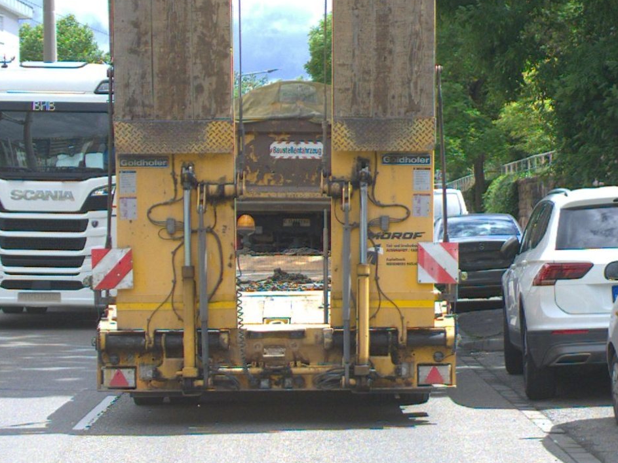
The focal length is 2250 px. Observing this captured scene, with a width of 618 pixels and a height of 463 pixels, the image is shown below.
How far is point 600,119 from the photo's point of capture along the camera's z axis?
26249 mm

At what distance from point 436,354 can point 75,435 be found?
8.41 ft

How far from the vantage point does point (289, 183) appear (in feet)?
87.2

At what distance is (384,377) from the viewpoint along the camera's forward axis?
1528cm

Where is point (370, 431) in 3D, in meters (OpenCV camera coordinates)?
(0.43, 1.39, 15.67)

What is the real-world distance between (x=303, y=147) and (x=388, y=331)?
11.3 metres

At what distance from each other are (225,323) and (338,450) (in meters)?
1.40

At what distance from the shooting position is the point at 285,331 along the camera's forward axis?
15845 millimetres

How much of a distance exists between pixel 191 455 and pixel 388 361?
1814mm

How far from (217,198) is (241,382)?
128 centimetres

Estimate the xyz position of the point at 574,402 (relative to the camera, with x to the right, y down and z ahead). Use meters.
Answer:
(2.09, 1.34, 17.69)

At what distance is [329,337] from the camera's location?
1561 cm

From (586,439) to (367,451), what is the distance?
167 cm

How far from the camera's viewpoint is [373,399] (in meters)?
15.5

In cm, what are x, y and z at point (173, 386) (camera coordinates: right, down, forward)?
(-94, 107, 1560)

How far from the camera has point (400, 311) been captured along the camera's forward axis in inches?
605

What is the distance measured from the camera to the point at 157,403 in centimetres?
1697

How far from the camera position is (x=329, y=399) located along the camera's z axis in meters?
15.5
